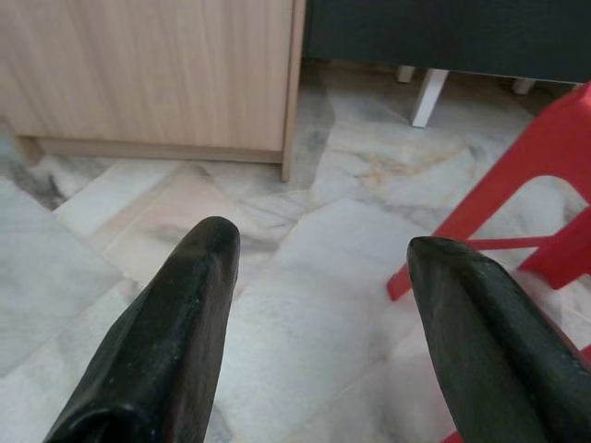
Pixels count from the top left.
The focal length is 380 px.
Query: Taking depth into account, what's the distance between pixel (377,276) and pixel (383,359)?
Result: 0.162 m.
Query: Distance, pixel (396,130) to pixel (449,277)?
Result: 1.034 m.
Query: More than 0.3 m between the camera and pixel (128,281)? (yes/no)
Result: Yes.
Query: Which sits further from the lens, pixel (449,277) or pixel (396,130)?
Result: Pixel (396,130).
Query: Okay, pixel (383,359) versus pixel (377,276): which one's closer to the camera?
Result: Pixel (383,359).
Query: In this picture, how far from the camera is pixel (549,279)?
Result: 0.754 m.
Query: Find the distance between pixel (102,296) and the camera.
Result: 0.651 m.
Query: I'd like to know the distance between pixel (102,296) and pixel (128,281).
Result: 0.050 m.
